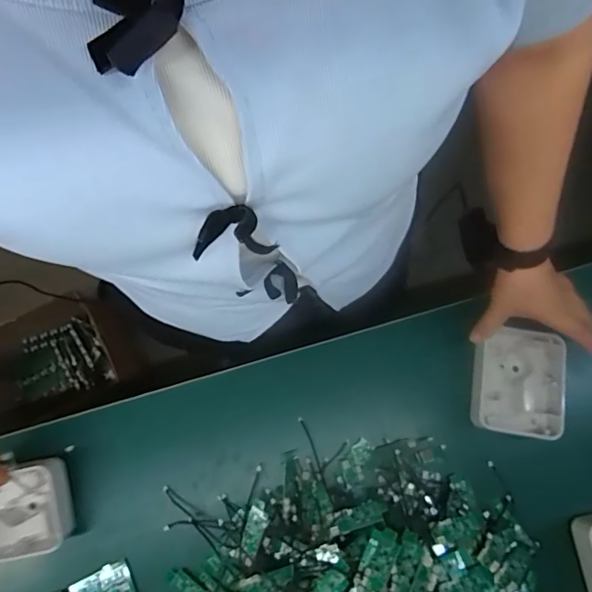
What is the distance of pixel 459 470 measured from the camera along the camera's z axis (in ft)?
1.817

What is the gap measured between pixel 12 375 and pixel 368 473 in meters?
1.019

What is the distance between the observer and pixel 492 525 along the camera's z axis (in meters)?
0.525

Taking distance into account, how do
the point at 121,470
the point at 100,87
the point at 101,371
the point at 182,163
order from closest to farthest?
the point at 100,87 < the point at 182,163 < the point at 121,470 < the point at 101,371

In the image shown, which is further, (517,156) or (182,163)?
(517,156)

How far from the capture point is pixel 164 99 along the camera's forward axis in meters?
0.187

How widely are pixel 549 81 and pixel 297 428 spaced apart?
443 millimetres

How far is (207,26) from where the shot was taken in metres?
0.179

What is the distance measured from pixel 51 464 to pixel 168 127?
19.24 inches

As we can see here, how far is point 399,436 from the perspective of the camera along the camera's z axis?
0.564m

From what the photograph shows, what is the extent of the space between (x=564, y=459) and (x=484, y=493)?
184 millimetres

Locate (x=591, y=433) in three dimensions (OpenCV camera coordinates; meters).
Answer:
(0.395, 0.184, 0.606)

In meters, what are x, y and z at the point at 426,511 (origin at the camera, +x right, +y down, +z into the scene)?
(0.150, 0.248, 0.521)

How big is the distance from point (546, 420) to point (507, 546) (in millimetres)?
152

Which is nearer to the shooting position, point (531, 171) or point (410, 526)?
point (531, 171)

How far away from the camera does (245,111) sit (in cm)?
20.0

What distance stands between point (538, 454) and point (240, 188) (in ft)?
2.177

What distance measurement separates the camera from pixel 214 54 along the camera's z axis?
0.185m

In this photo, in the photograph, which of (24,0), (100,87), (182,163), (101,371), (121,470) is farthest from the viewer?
(101,371)

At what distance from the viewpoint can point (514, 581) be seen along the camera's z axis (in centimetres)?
48.0

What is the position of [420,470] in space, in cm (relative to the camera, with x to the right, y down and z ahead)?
(15.1, 21.2, 55.0)

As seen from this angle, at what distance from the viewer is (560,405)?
0.538m

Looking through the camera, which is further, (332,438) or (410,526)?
(332,438)
